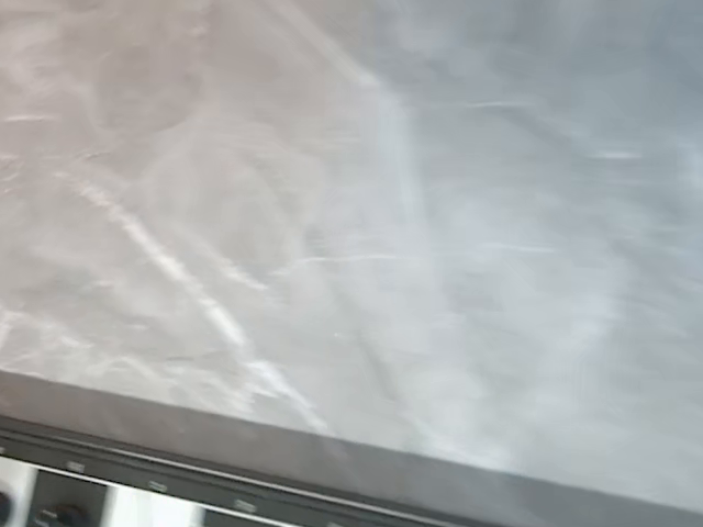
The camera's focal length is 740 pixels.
distance from camera to the surface at 649,361? A rough figure will do. Write numbers in words.
=> Thirty-three centimetres.
distance from camera to the surface at 134,345? A rough figure will do. Write numbers in words.
=> Thirty-two centimetres.
distance from camera to the surface at 365,424? A rough figure will do. Write numbers in words.
=> Thirty-two centimetres.
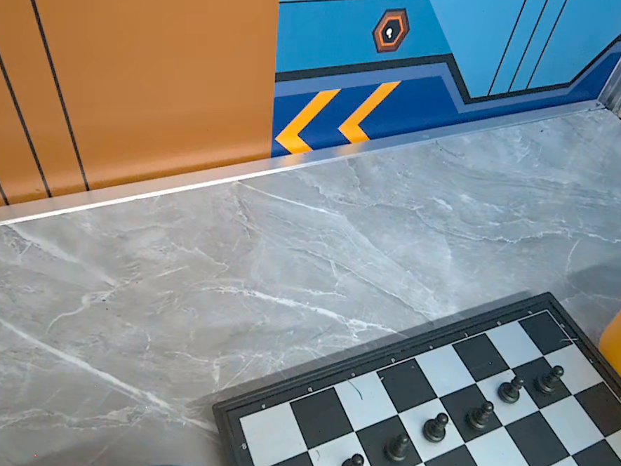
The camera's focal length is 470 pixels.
distance from camera to the surface at 455,359? A rough figure will do. Write numbers in words.
=> Thirty-seven centimetres.
distance from camera to the surface at 84,342? A rough figure will do. Write numbers in words.
=> Thirty-six centimetres.
distance from camera to the surface at 12,257? A rough figure will do. Write numbers in words.
=> Forty-one centimetres.
